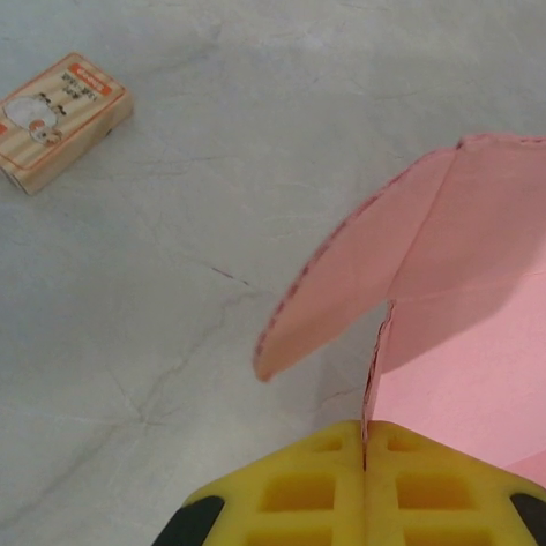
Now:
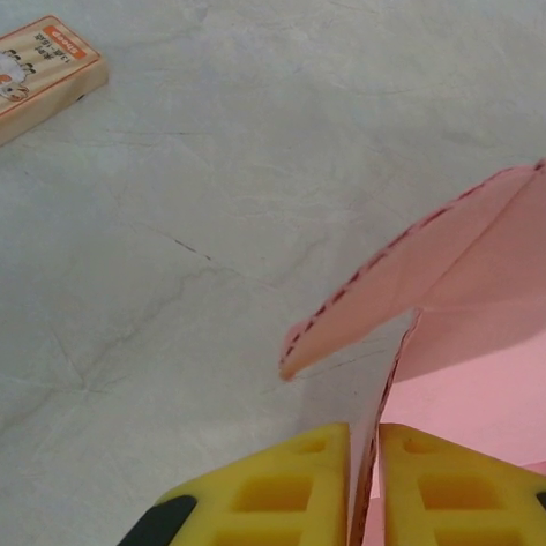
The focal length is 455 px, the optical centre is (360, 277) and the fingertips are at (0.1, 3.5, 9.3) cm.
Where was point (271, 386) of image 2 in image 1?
[318, 403]
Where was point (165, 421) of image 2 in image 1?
[220, 447]
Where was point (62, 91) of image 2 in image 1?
[92, 130]
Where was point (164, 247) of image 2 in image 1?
[203, 276]
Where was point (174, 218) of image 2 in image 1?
[210, 246]
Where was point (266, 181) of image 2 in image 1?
[294, 199]
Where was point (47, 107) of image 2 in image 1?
[80, 147]
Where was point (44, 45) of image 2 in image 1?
[71, 85]
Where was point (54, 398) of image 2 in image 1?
[117, 434]
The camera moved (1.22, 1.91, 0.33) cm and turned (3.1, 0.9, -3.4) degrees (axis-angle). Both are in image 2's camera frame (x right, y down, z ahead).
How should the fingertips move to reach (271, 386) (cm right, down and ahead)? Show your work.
In image 1: (318, 403)
Lens distortion: small
Corrected for the turn = (318, 403) rotated by (-3.1, -0.9, 3.4) degrees = (302, 427)
Parallax in y = 427 − 386 = 41 px
Pixels from centre = 427 − 277 = 150 px
Depth = (focal length × move down − pixels from centre × move ahead) ÷ parallax = (455 × 1.91 − 150 × 0.33) ÷ 41 = (869.05 − 49.5) ÷ 41 = 819.55 ÷ 41 = 20.0 cm
Right of the camera = (x − centre x) × depth ÷ focal length = (271 − 360) × 20.0 ÷ 455 = -3.9 cm
Down from the camera = (y − centre y) × depth ÷ focal length = (386 − 277) × 20.0 ÷ 455 = 4.8 cm
From the fingertips = (right, down, depth) − fingertips = (-3.9, 4.8, 20.0) − (0.1, 3.5, 9.3) = (-4.0, 1.3, 10.7) cm
Would the fingertips close on that exact spot? no
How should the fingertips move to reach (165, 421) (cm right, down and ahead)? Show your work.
In image 1: (220, 447)
Lens distortion: small
Corrected for the turn = (220, 447) rotated by (-3.1, -0.9, 3.4) degrees = (198, 467)
Parallax in y = 467 − 421 = 46 px
Pixels from centre = 467 − 277 = 190 px
Depth = (focal length × move down − pixels from centre × move ahead) ÷ parallax = (455 × 1.91 − 190 × 0.33) ÷ 46 = (869.05 − 62.7) ÷ 46 = 806.35 ÷ 46 = 17.5 cm
Right of the camera = (x − centre x) × depth ÷ focal length = (165 − 360) × 17.5 ÷ 455 = -7.5 cm
Down from the camera = (y − centre y) × depth ÷ focal length = (421 − 277) × 17.5 ÷ 455 = 5.5 cm
From the fingertips = (right, down, depth) − fingertips = (-7.5, 5.5, 17.5) − (0.1, 3.5, 9.3) = (-7.6, 2.0, 8.2) cm
Would the fingertips close on that exact spot? no
